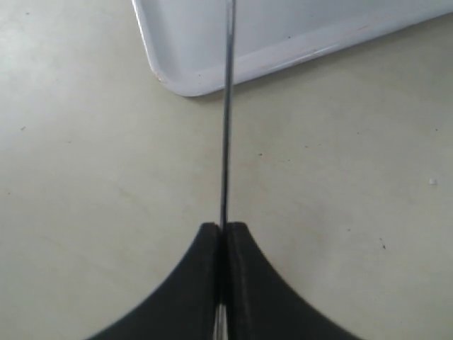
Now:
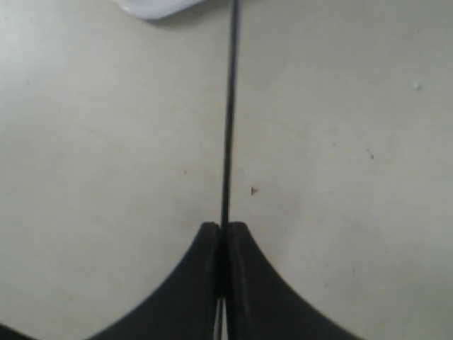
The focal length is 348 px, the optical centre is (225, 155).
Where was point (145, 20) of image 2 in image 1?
[182, 96]
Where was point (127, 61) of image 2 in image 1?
[162, 130]
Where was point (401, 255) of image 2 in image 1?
out of view
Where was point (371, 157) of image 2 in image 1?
[385, 245]
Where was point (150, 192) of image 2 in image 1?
[171, 254]
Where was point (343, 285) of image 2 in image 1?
out of view
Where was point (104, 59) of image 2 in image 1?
[142, 126]
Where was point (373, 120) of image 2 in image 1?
[388, 210]
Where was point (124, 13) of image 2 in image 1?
[164, 87]
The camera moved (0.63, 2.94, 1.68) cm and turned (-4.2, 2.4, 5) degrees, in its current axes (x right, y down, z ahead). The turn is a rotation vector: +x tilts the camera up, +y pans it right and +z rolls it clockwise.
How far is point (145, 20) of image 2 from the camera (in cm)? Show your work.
Same point in image 1: (182, 96)
Lens distortion: small
Corrected for the turn = (182, 96) rotated by (4.2, -2.4, -5) degrees = (160, 74)
Disparity in y = 74 - 20 = 54 px
Pixels from centre = 74 - 155 = -81 px
Depth = (focal length * move down - pixels from centre * move ahead) / disparity = (348 * 2.94 - (-81) * 1.68) / 54 = (1023.12 - (-136.08)) / 54 = 1159.2 / 54 = 21.5 cm
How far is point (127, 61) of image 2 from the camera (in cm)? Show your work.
Same point in image 1: (162, 130)
Lens distortion: small
Corrected for the turn = (162, 130) rotated by (4.2, -2.4, -5) degrees = (143, 110)
Disparity in y = 110 - 61 = 49 px
Pixels from centre = 110 - 155 = -45 px
Depth = (focal length * move down - pixels from centre * move ahead) / disparity = (348 * 2.94 - (-45) * 1.68) / 49 = (1023.12 - (-75.6)) / 49 = 1098.72 / 49 = 22.4 cm
